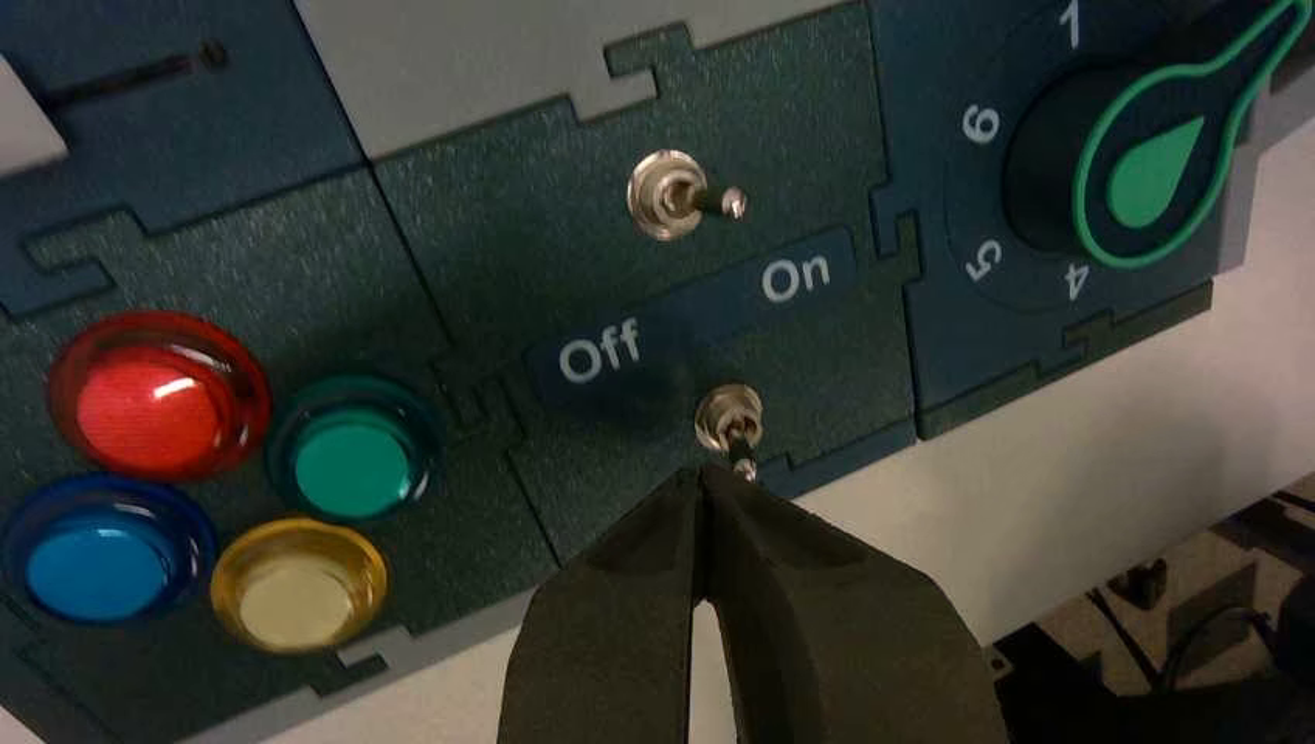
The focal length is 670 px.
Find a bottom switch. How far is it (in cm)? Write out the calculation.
Pixel: (731, 419)
Edges: (695, 432), (763, 432)
Span in pixels = 763 − 695 = 68 px
True span ≈ 1.6 cm
Distance = focal length × true span / span in pixels = 670 × 1.6 / 68 = 15.8 cm
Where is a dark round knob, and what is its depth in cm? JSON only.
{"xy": [1138, 179], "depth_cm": 14.2}
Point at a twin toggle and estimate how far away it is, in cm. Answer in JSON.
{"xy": [669, 194], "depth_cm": 13.1}
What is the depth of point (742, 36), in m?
0.127
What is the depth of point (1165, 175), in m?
0.144
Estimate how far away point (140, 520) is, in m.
0.122
